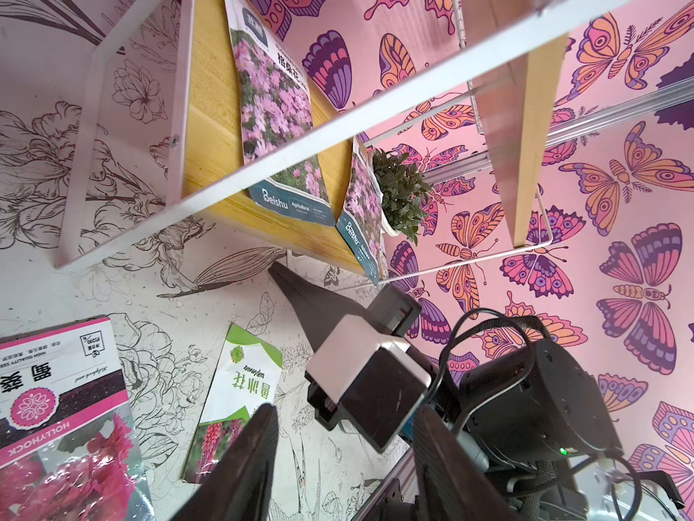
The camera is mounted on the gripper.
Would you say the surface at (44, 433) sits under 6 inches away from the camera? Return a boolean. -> False
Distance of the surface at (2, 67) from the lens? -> ~226 millimeters.
